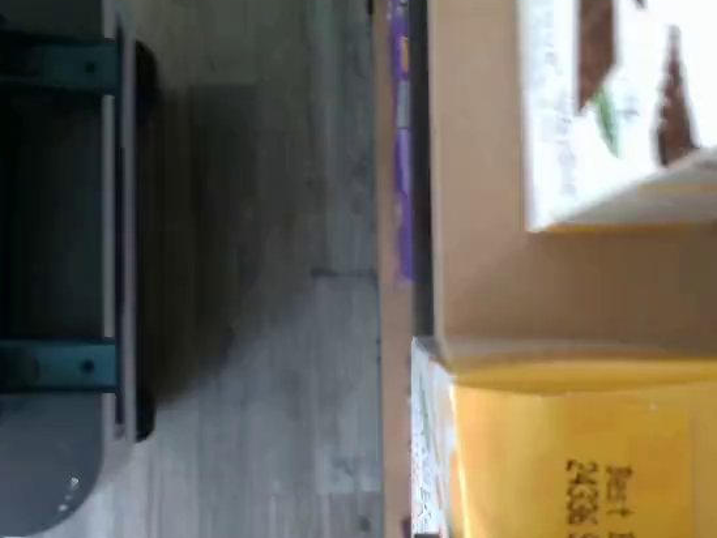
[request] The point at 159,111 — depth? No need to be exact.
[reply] Depth: 0.98 meters.
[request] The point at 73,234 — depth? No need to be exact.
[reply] Depth: 0.65 meters.
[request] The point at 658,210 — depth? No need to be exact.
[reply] Depth: 0.20 meters.
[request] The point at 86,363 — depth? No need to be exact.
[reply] Depth: 0.61 meters.
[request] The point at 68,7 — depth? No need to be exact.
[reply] Depth: 0.65 meters.
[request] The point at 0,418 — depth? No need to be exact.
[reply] Depth: 0.63 meters.
